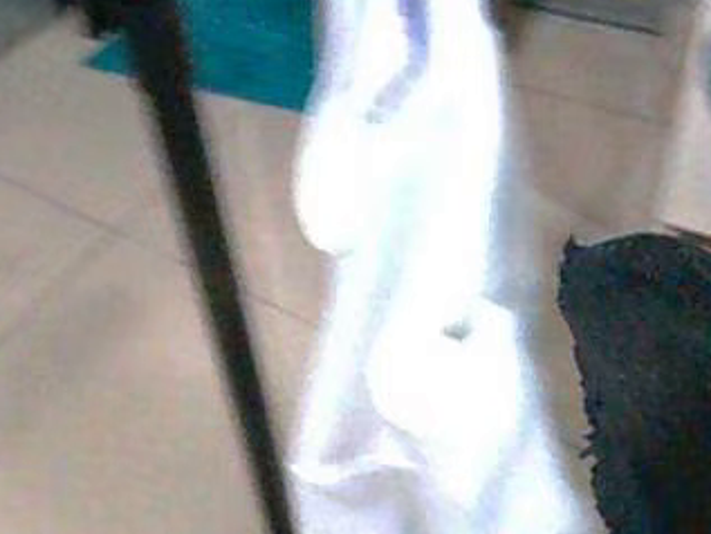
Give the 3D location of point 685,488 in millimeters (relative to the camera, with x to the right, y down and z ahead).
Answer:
(28, 19, 84)

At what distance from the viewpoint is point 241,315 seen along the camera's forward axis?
500 millimetres

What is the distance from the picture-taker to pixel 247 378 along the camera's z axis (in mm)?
533

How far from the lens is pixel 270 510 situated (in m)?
0.616

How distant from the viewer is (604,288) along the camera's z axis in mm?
98

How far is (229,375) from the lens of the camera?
52.9 centimetres

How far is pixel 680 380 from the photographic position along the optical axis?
8.5cm

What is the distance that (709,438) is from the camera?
0.081m

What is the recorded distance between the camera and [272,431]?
22.50 inches

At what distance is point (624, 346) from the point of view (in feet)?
0.308
